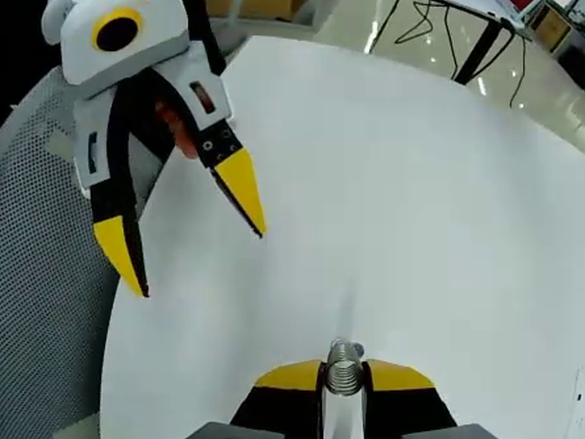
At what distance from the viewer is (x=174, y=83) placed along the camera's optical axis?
0.141 meters

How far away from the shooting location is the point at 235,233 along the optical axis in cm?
25.4

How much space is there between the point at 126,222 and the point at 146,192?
0.153 meters

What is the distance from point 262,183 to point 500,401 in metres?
0.339

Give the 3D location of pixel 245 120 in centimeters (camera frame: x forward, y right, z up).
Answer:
(31.4, -5.8, 11.7)

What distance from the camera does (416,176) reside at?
0.286 metres

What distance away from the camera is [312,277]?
23.8cm

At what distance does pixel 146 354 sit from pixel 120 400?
0.061 metres

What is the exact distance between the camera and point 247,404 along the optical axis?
0.070 metres

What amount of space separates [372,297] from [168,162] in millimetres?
255

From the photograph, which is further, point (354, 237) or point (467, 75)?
point (467, 75)

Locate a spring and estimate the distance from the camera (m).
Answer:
(345, 371), 0.104 m

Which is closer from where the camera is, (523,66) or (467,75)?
(467,75)

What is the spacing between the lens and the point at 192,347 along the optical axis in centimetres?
21.0

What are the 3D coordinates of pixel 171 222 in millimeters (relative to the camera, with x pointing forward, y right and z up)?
(258, -120, -1)

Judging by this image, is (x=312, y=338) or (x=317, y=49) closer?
(x=312, y=338)

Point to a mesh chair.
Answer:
(34, 325)

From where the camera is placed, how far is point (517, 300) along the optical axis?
225 mm

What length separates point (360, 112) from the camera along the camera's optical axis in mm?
324
